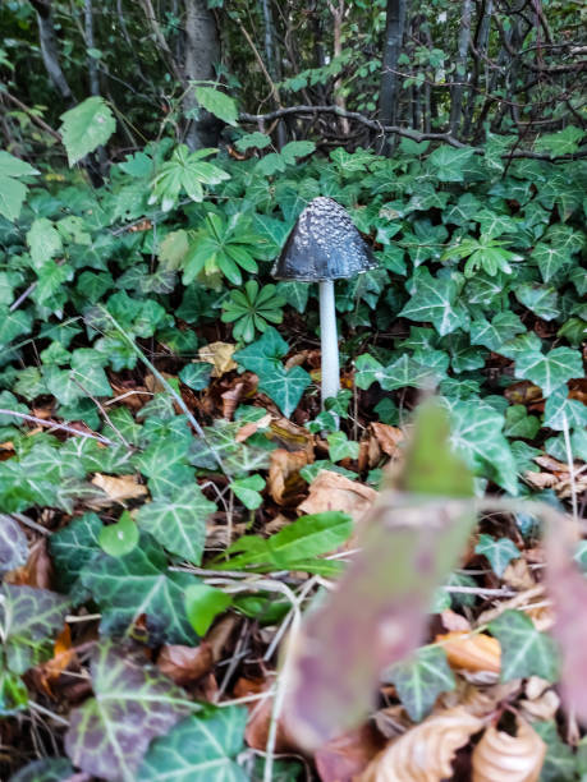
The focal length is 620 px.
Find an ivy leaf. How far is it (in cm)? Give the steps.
Pixel: (140, 593)
Endpoints: (92, 560), (195, 636)
Size in pixels = √((195 - 92)² + (636 - 560)²) = 128 px
Actual size ≈ 6.5 cm
Depth = focal length · actual size / size in pixels = 620 · 6.5 / 128 = 31.5 cm
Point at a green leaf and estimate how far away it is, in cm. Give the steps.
Pixel: (292, 544)
Endpoints: (215, 566), (352, 527)
Size in pixels = √((352 - 215)² + (566 - 527)²) = 142 px
Actual size ≈ 7.4 cm
Depth = focal length · actual size / size in pixels = 620 · 7.4 / 142 = 32.3 cm
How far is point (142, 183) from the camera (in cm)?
59.3
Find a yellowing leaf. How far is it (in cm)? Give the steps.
Pixel: (509, 755)
Endpoints: (473, 764), (545, 746)
Size in pixels = √((545 - 473)² + (764 - 746)²) = 74 px
Actual size ≈ 3.1 cm
Depth = focal length · actual size / size in pixels = 620 · 3.1 / 74 = 26.0 cm
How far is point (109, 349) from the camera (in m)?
0.537
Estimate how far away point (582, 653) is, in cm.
16.0
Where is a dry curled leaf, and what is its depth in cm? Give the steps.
Pixel: (338, 496)
Endpoints: (310, 493), (375, 498)
Size in pixels = √((375 - 310)² + (498 - 493)²) = 65 px
Actual size ≈ 4.3 cm
Depth = focal length · actual size / size in pixels = 620 · 4.3 / 65 = 41.0 cm
